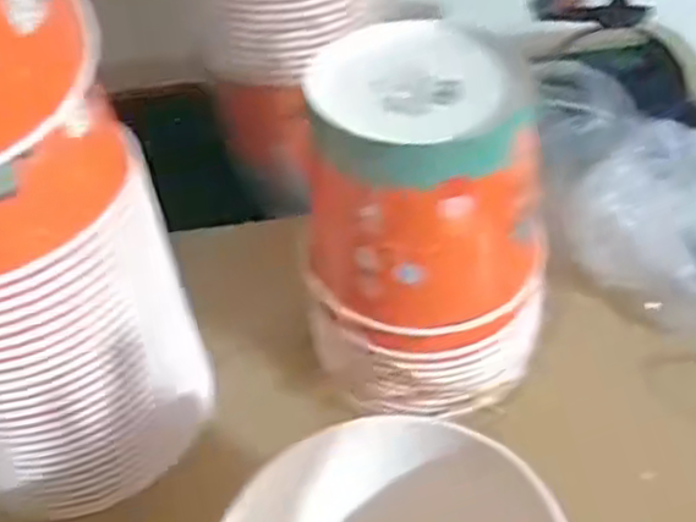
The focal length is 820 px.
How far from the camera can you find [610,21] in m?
0.794

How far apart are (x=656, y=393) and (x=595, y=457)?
74 mm

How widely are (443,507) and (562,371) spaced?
15.9 cm

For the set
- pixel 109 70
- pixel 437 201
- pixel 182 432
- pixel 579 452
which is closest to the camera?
pixel 437 201

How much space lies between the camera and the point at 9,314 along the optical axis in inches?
16.98

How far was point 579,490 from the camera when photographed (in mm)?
506

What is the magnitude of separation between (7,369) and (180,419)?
159mm

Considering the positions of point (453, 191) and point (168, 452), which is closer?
point (453, 191)

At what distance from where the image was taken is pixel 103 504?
22.61 inches

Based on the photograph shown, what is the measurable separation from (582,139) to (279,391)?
34.9 centimetres

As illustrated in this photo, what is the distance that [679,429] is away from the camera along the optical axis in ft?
1.729

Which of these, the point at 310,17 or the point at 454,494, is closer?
the point at 454,494

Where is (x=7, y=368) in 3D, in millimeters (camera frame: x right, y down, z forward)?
(-178, 57, 448)

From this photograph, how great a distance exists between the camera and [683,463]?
20.02 inches

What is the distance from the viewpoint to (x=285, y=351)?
621 mm

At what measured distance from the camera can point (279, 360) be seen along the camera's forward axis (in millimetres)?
620

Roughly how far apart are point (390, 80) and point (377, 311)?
0.139 meters

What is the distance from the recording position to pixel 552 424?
0.546 m

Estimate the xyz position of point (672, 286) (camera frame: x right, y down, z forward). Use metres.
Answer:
(0.240, 0.019, 0.592)

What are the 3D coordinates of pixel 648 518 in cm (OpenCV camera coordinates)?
(18.6, 16.0, 48.9)

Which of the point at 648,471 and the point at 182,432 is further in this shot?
the point at 182,432

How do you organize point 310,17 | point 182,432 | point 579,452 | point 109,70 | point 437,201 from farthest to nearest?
1. point 109,70
2. point 310,17
3. point 182,432
4. point 579,452
5. point 437,201
